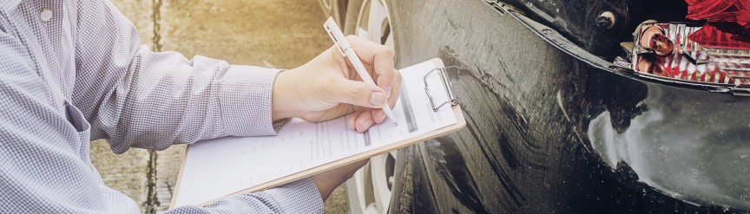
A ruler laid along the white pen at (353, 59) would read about 5.1 inches.
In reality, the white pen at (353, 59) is 0.4 inches wide.
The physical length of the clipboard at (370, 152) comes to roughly 11.9 inches.
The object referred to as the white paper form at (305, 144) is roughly 11.3 inches long.
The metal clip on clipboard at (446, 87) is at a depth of 43.1 inches.
